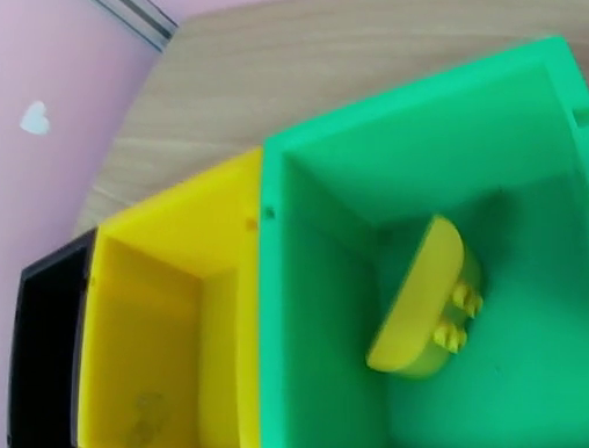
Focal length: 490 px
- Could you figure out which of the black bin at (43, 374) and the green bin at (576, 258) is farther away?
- The black bin
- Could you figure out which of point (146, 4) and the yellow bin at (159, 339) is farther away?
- Point (146, 4)
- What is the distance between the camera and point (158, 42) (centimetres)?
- About 51.2 cm
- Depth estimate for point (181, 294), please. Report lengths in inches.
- About 10.6 in
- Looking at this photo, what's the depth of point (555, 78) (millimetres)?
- About 130 mm
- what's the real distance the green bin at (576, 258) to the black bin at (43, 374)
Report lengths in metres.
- About 0.337 m
